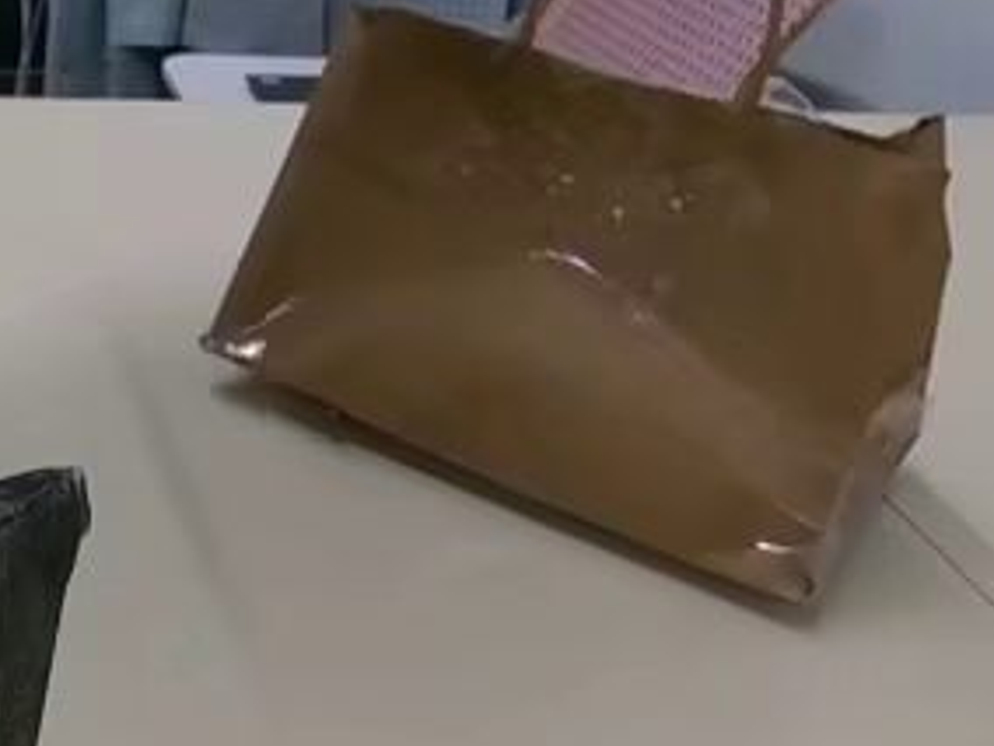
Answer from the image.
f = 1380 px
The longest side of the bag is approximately 7.8 in.
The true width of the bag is 4.9 in.
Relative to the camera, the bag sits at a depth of 15.4 in.
